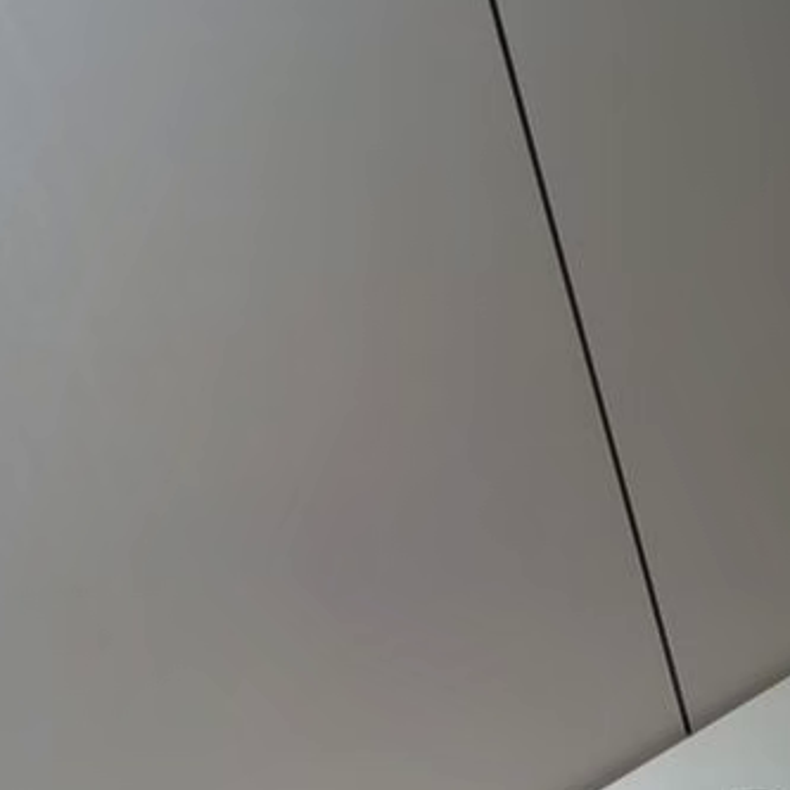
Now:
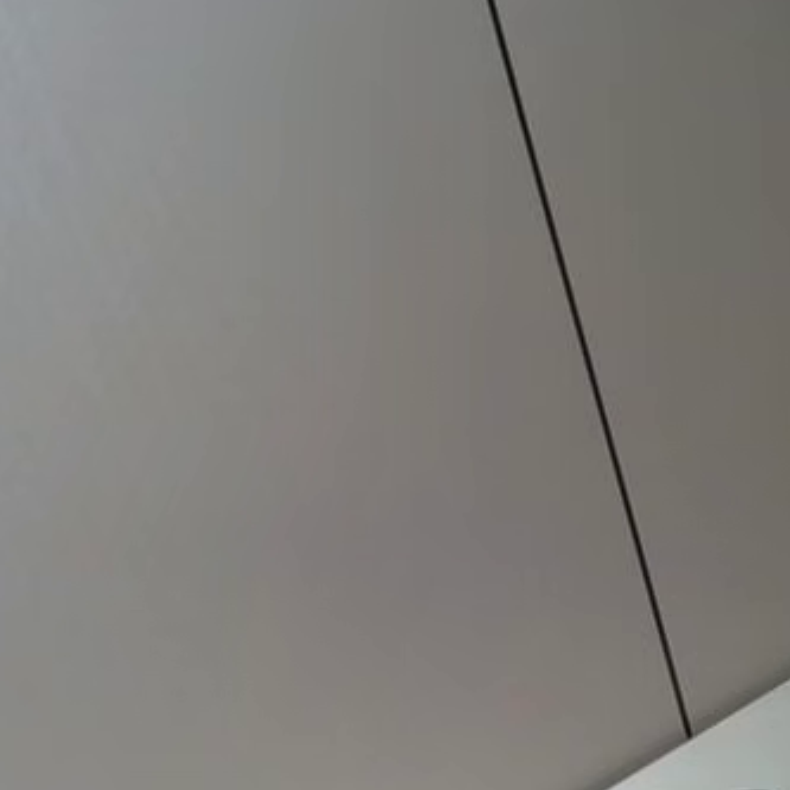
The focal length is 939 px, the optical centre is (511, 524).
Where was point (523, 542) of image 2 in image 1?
[521, 539]
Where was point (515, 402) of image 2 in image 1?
[514, 398]
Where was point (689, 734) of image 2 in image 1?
[688, 730]
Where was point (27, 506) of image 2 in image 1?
[23, 501]
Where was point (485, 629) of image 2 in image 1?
[483, 627]
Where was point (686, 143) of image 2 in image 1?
[686, 139]
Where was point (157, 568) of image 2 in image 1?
[154, 564]
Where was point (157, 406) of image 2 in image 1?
[155, 402]
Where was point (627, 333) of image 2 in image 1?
[626, 329]
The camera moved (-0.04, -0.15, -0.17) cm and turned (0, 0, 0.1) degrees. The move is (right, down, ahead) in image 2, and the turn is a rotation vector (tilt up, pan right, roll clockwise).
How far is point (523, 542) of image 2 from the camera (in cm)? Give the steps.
In image 1: (521, 539)
Lens distortion: small
Without the rotation = (521, 539) rotated by (0, 0, -0.1) degrees = (521, 539)
Parallax in y = 539 - 542 = -3 px, too small to triangulate
Estimated depth: about 53.2 cm
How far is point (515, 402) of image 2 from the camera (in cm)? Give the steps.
In image 1: (514, 398)
Lens distortion: small
Without the rotation = (514, 398) rotated by (0, 0, -0.1) degrees = (514, 398)
Parallax in y = 398 - 402 = -4 px, too small to triangulate
Estimated depth: about 51.8 cm
